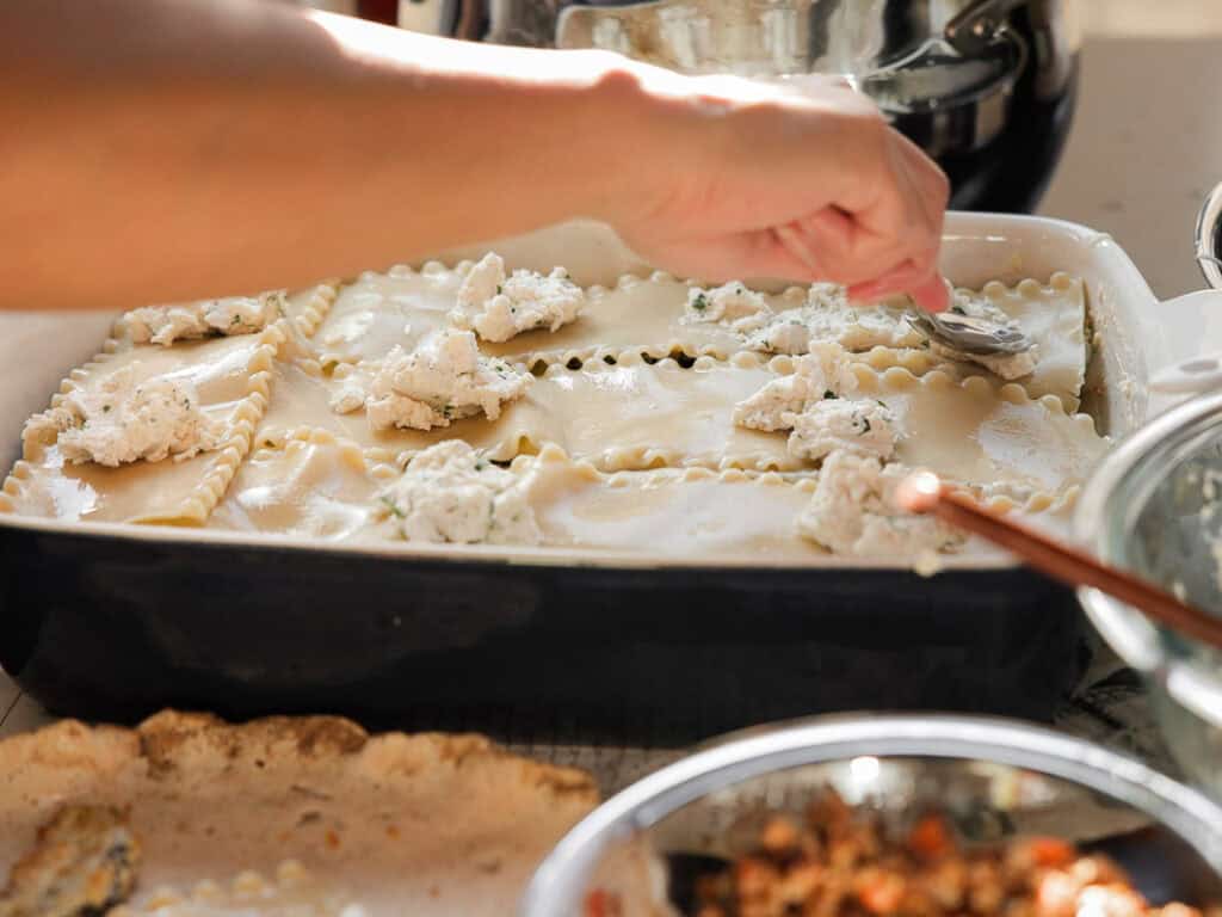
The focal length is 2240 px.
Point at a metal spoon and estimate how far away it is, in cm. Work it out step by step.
Location: (969, 333)
Endpoints: (905, 317), (1030, 346)
Size in the image = sqrt((1030 - 905)^2 + (346 - 317)^2) = 128 px
Real size ≈ 4.2 cm
Depth = focal length * real size / size in the image = 2240 * 4.2 / 128 = 73.5 cm
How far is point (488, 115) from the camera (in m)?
0.534
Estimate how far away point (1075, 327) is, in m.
0.746
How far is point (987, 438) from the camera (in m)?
0.695
